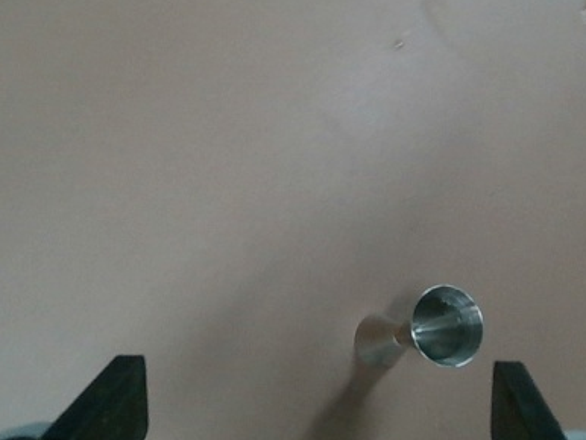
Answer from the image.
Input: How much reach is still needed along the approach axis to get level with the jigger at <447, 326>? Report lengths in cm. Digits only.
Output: 20.1
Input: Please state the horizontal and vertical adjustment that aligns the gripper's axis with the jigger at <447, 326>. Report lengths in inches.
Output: 2.6 to the right / 2.2 down
